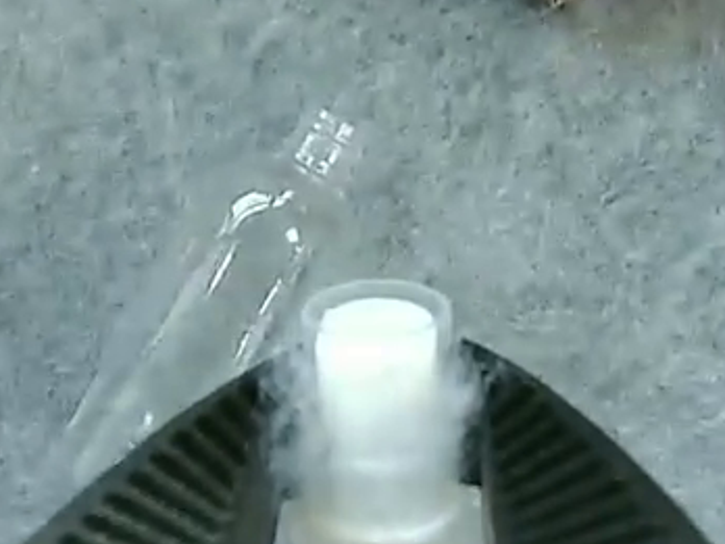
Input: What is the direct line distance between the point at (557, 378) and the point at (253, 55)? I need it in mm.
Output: 121mm
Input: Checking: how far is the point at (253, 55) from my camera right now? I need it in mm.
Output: 262mm
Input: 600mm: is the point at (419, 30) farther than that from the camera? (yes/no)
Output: no
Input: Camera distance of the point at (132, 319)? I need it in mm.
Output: 269mm
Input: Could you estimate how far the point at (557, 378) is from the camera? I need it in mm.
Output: 247mm
